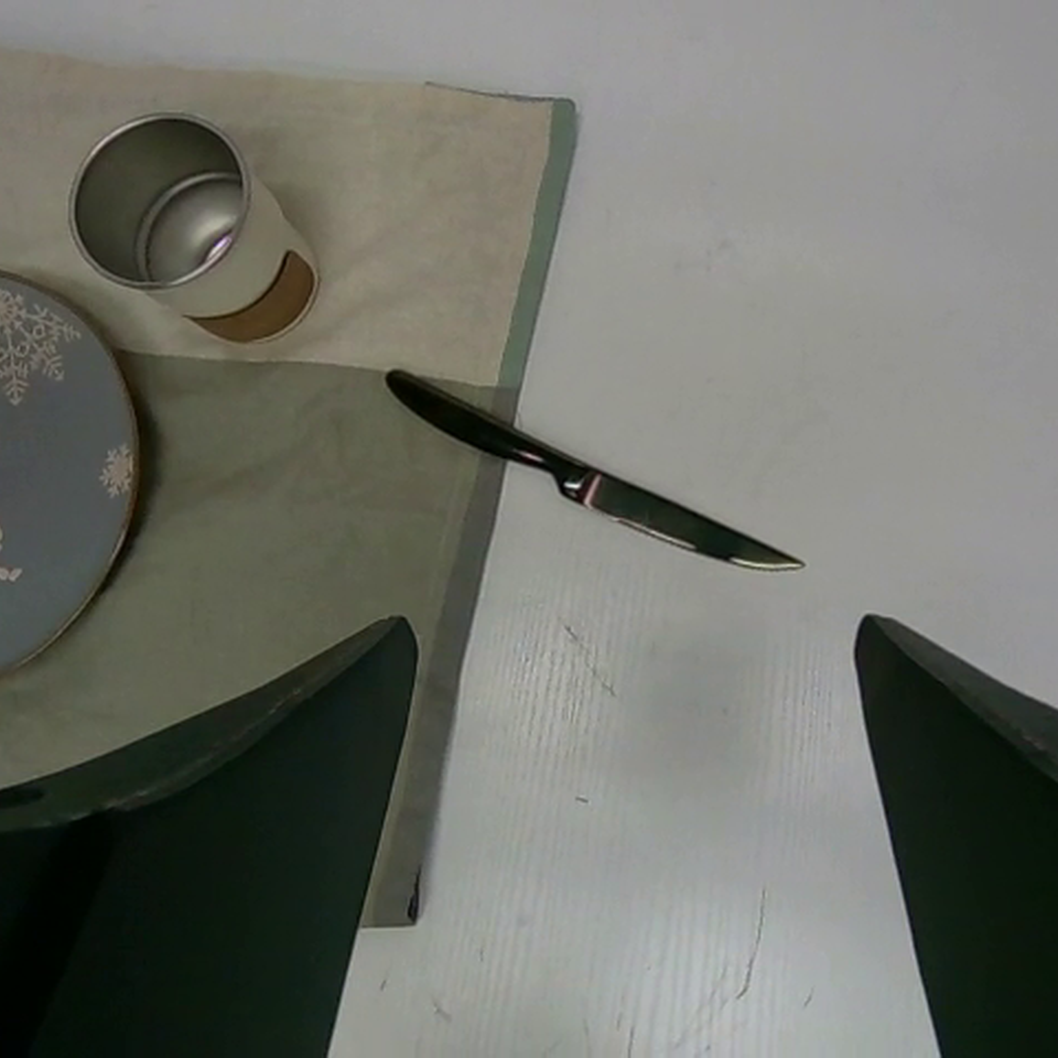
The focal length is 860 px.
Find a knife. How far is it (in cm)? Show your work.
Position in the image: (596, 490)
Edge pixels: (388, 387), (767, 570)
Size in the image = sqrt((767 - 388)**2 + (570 - 387)**2) = 421 px
Actual size ~ 20.1 cm
Distance from the camera = focal length * actual size / size in the image = 860 * 20.1 / 421 = 41.1 cm
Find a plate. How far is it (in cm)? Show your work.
Position in the image: (31, 408)
Edge pixels: (34, 285), (34, 653)
Size in the image = 653 - 285 = 368 px
Actual size ~ 18.1 cm
Distance from the camera = focal length * actual size / size in the image = 860 * 18.1 / 368 = 42.3 cm
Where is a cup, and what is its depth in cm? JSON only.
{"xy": [175, 219], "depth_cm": 39.9}
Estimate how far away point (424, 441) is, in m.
0.411
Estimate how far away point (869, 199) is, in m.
0.420
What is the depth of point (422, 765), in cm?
38.8
